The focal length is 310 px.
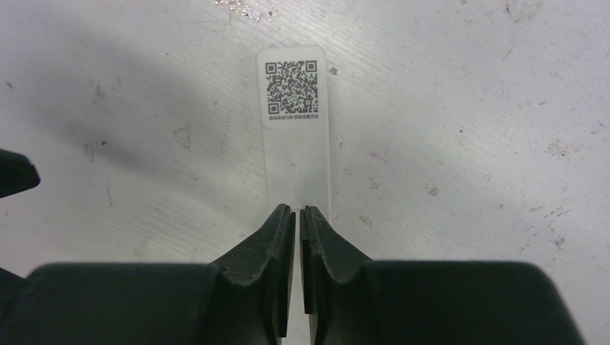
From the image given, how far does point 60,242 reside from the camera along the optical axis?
0.672 ft

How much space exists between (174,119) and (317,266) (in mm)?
139

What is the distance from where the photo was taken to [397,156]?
0.18 meters

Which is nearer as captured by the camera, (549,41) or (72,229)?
(549,41)

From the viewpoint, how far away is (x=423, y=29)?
0.545 feet

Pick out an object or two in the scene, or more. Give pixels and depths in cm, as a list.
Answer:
- table [467,108]: 17.7 cm
- remote control [296,144]: 16.3 cm
- square code label [291,85]: 15.5 cm

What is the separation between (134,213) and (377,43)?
0.18 meters

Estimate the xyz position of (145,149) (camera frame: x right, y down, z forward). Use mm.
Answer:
(-94, -13, 187)

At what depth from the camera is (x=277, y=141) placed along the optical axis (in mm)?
163

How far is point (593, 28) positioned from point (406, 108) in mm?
104

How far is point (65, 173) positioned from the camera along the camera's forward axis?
0.19m

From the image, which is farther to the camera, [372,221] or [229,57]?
[372,221]

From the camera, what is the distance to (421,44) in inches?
6.62

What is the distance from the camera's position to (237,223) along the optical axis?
198mm

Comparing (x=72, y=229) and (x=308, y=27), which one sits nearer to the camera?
(x=308, y=27)

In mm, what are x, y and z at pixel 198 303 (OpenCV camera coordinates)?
(-11, 14, 34)

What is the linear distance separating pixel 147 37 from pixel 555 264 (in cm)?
28.6

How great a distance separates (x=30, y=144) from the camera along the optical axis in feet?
0.61
